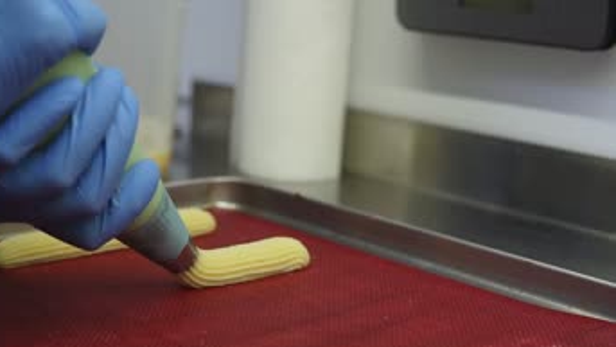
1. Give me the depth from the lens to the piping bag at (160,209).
The depth is 83.1 cm.
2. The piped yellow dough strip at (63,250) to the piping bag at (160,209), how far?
About 12.1 cm, straight-line.
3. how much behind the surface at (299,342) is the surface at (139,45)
Roughly 31.4 cm farther from the camera.
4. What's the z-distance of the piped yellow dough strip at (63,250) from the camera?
93.5 cm.
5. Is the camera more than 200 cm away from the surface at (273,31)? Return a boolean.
False
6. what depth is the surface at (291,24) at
Maybe 106.8 cm.
